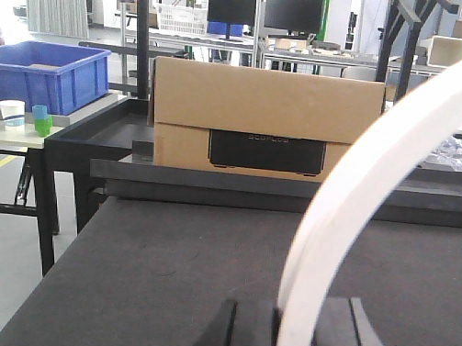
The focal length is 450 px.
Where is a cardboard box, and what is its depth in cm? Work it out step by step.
Position in the image: (265, 125)
Endpoints: (258, 175), (270, 70)
Span in the image = √((270 - 258)² + (175 - 70)²) = 106 px
True span ≈ 20.7 cm
Depth = focal length · true span / span in the image = 450 · 20.7 / 106 = 87.9 cm
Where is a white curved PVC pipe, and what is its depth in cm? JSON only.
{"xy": [367, 174], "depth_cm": 8.4}
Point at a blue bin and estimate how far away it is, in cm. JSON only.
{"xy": [52, 72], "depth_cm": 129.3}
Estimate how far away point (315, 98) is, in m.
0.88
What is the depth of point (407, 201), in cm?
94.5
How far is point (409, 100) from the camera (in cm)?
9.1
